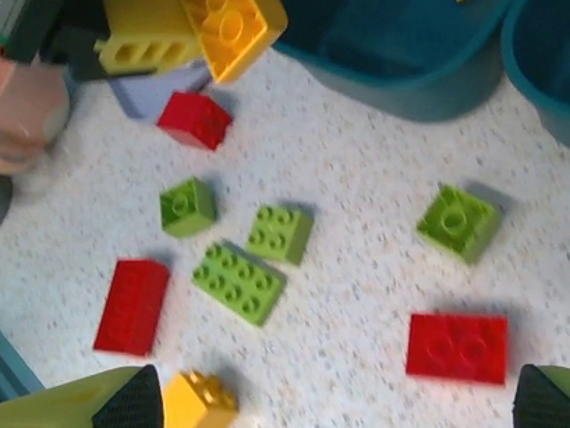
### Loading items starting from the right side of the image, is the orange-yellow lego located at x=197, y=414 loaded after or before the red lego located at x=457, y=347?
After

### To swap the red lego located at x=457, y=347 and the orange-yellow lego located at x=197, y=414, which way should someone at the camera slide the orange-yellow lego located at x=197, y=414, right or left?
Right

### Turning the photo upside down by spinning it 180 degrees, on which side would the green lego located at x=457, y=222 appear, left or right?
Left

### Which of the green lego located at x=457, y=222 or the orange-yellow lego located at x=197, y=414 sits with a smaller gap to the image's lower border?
The orange-yellow lego

